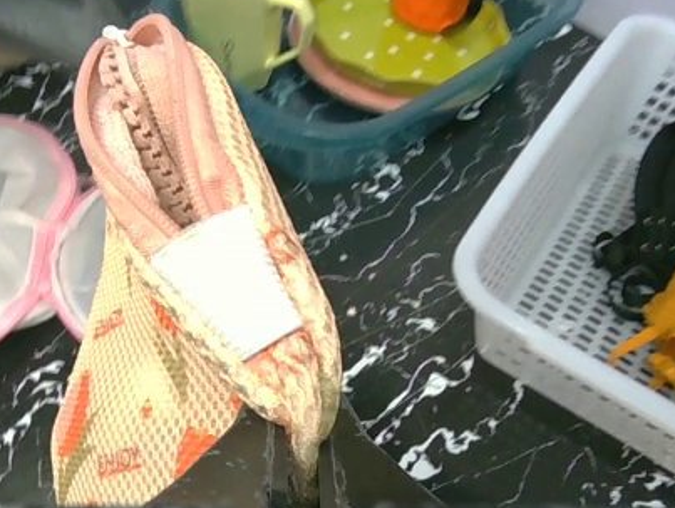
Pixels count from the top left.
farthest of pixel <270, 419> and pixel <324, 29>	pixel <324, 29>
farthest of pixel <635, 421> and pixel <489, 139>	pixel <489, 139>
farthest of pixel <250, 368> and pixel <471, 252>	pixel <471, 252>
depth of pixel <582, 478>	17 inches
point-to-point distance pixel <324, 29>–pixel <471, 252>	13 inches
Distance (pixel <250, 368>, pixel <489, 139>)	21 inches
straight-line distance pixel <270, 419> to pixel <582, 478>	15 inches
